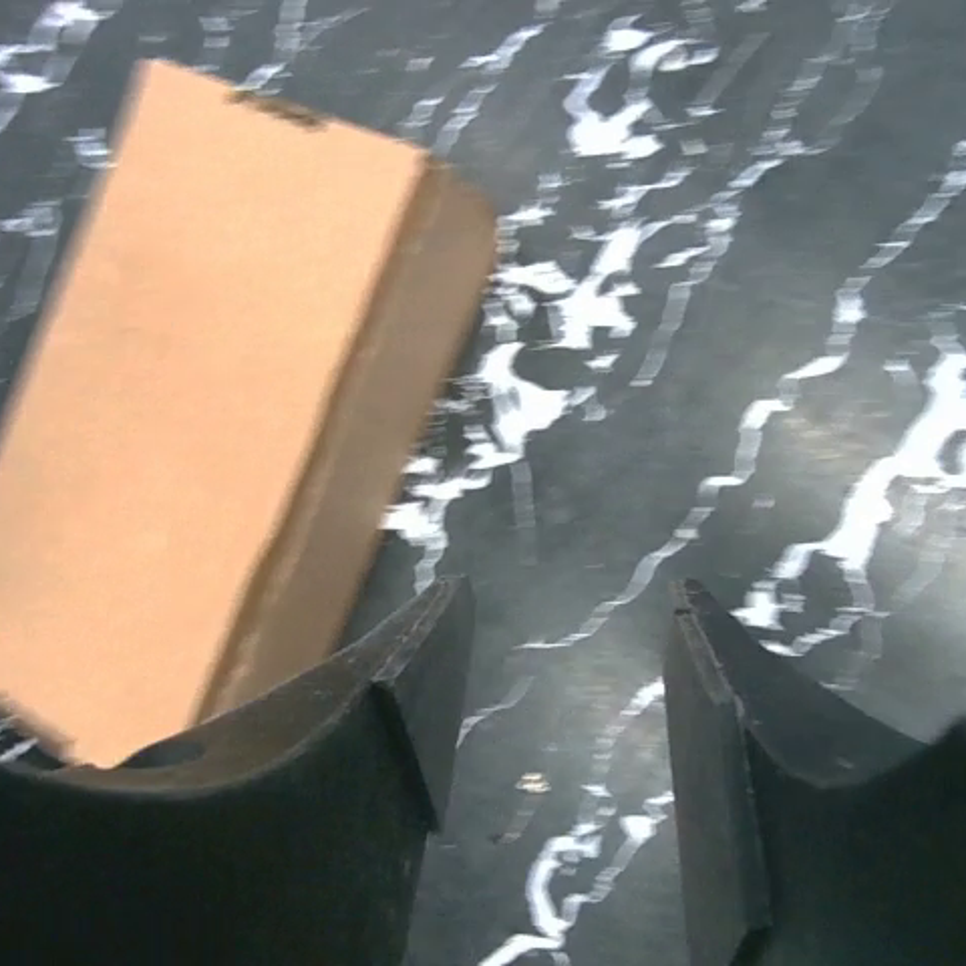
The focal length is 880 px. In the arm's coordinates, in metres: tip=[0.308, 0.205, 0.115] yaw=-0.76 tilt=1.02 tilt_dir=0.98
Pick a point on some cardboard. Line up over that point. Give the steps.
Cardboard: at (258, 320)
Where the gripper would land: (667, 596)
Offset right in the picture ~ -0.096 m
Offset up in the picture ~ 0.070 m
Picture right, in the arm's axes = (cos(yaw), sin(yaw)) = (cos(-0.76), sin(-0.76)) = (0.725, -0.689)
Picture up, in the arm's axes = (-sin(yaw), cos(yaw)) = (0.689, 0.725)
Move = offset right * picture right + offset up * picture up = -0.096 * (0.725, -0.689) + 0.070 * (0.689, 0.725) = (-0.021, 0.117) m
New position = tip + move = (0.308, 0.205) + (-0.021, 0.117) = (0.287, 0.322) m
Length of the move = sqrt((-0.021)**2 + 0.117**2) = 0.119 m
Lined up to begin with (within 0.02 m)? 0.119 >= 0.02, so no
